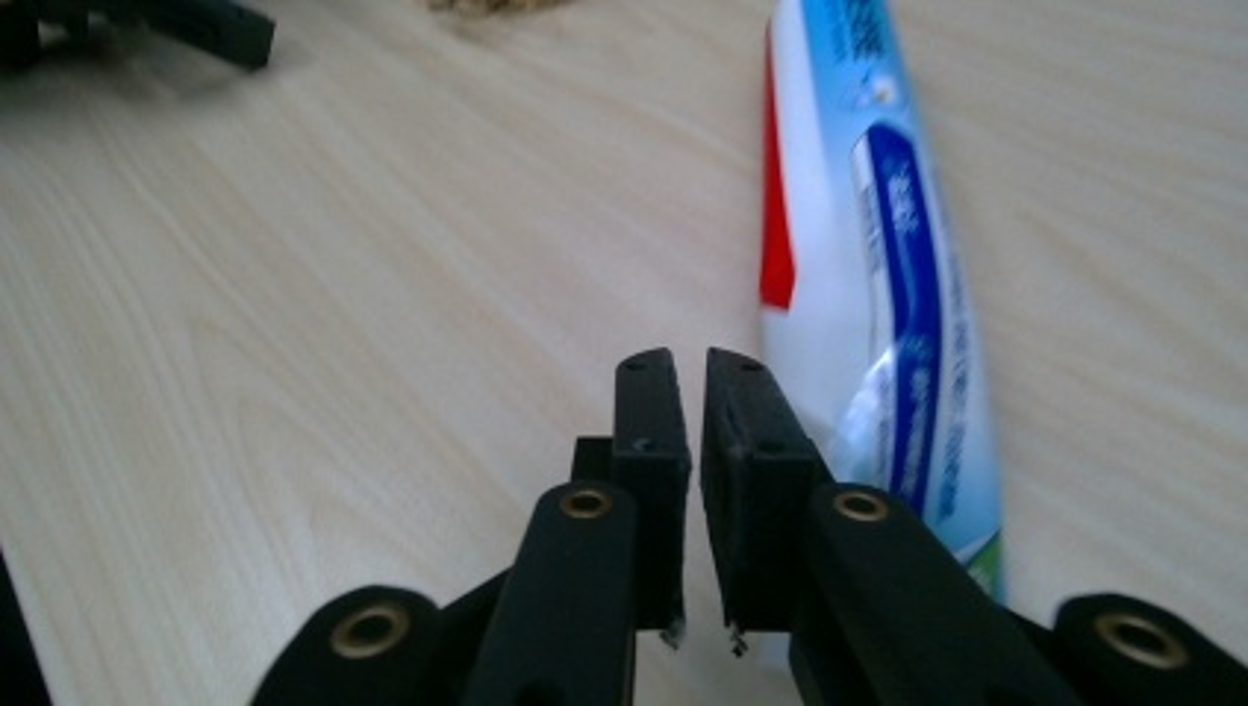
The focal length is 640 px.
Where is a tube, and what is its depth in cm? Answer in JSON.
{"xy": [884, 266], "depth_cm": 13.7}
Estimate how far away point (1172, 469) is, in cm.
13.6
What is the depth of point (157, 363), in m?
0.197
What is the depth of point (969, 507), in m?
0.109
